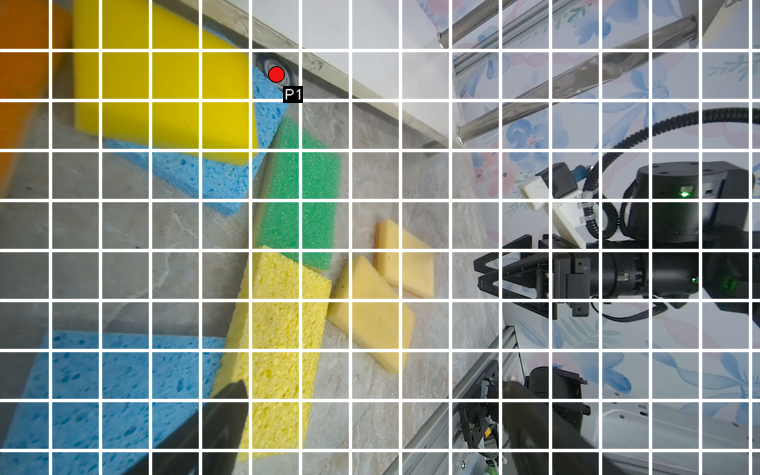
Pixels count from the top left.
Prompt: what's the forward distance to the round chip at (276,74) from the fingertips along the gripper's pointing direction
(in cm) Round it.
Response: Around 24 centimetres.

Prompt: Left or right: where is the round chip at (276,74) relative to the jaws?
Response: Left.

